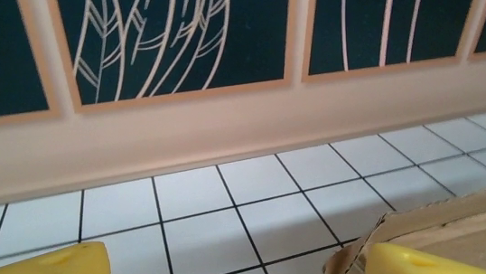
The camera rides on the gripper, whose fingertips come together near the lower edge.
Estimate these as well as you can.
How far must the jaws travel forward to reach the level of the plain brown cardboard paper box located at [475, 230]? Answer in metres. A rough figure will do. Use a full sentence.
In the pointing direction, the distance still to close between the jaws and the plain brown cardboard paper box located at [475, 230] is 0.11 metres.
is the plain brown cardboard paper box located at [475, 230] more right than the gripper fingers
Yes.
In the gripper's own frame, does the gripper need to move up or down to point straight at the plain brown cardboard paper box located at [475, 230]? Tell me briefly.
Go down.
